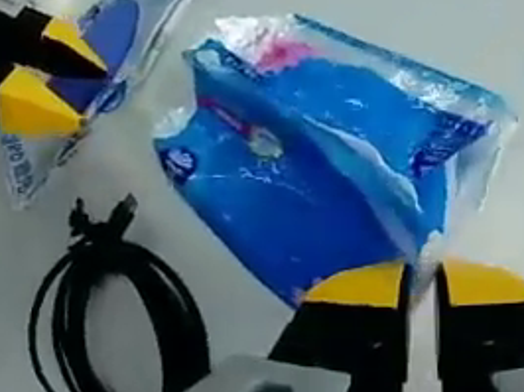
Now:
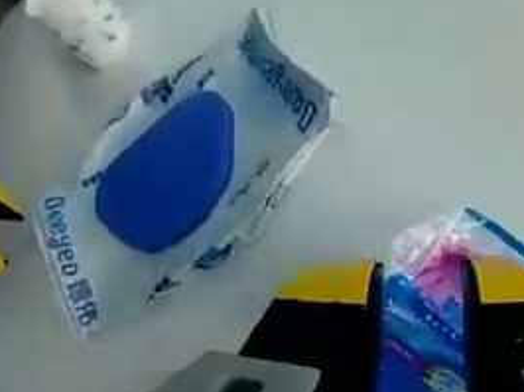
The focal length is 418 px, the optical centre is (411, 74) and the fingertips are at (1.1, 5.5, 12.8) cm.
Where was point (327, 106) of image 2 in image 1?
out of view
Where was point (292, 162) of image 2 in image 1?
[167, 12]
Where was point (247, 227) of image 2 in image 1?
[136, 69]
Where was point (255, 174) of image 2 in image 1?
[147, 35]
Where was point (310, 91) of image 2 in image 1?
out of view
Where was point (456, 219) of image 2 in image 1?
[282, 21]
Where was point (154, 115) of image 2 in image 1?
[86, 28]
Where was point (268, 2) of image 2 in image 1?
out of view
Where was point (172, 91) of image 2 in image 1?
[99, 10]
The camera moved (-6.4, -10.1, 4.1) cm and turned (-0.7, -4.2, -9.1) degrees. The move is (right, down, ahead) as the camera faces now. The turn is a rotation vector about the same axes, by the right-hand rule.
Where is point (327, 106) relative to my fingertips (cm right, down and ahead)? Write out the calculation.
In image 1: out of view, so can't triangulate
Estimated depth: about 18.5 cm
Right of the camera = (x - centre x) * depth / focal length = (327 - 411) * 18.5 / 418 = -3.7 cm
Down from the camera = (y - centre y) * depth / focal length = (106 - 74) * 18.5 / 418 = 1.4 cm
From the fingertips = (right, down, depth) - fingertips = (-3.7, 1.4, 18.5) - (1.1, 5.5, 12.8) = (-4.8, -4.1, 5.7) cm
If I closed now, would that point be between the fingertips? no
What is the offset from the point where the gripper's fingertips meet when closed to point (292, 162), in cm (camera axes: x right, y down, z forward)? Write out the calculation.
In image 1: (167, 12)
Lens distortion: too large to triangulate
Estimated depth: about 18.4 cm
Right of the camera: about -5.5 cm
Down from the camera: about 4.1 cm
From the fingertips = (right, down, depth) - fingertips = (-5.5, 4.1, 18.4) - (1.1, 5.5, 12.8) = (-6.6, -1.4, 5.6) cm
If I closed now, would that point be between the fingertips? no
